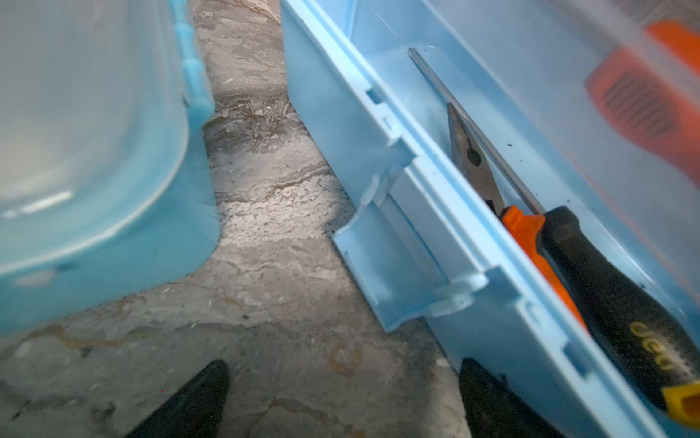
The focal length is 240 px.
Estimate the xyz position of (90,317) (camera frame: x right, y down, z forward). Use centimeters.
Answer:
(-10.2, 4.2, 9.9)

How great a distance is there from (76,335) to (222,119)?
0.363 ft

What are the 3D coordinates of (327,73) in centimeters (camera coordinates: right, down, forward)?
(-0.7, -4.8, 9.5)

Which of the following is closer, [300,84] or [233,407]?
[233,407]

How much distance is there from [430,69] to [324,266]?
5.67 inches

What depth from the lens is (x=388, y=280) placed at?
0.338 feet

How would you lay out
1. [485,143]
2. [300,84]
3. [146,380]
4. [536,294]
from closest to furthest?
1. [536,294]
2. [146,380]
3. [300,84]
4. [485,143]

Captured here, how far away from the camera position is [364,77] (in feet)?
0.267

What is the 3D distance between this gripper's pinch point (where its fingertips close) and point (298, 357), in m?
0.024

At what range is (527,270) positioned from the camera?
0.060 metres

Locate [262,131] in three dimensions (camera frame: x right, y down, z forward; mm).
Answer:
(-48, -41, 142)

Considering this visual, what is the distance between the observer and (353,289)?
0.384 feet

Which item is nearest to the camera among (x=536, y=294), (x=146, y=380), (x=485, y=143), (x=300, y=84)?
(x=536, y=294)

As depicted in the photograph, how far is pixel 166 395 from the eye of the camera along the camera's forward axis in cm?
9.3

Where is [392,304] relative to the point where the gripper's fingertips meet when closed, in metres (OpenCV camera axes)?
(0.020, -0.012, 0.008)

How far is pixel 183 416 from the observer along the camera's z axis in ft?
0.212

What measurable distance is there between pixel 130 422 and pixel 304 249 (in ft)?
0.280

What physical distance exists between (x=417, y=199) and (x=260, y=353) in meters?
0.088

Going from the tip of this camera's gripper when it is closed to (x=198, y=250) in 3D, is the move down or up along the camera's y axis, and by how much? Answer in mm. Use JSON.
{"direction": "up", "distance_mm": 34}

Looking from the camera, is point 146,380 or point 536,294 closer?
point 536,294

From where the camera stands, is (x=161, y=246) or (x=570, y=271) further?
(x=570, y=271)

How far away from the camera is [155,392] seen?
0.093m

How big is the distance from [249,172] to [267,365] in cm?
8.7

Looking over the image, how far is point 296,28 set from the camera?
10.0 centimetres

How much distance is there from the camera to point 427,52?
17.6cm

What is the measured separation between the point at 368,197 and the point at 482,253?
0.044m

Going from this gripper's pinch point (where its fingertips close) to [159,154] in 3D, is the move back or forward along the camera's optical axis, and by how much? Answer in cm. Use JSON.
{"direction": "back", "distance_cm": 3.9}
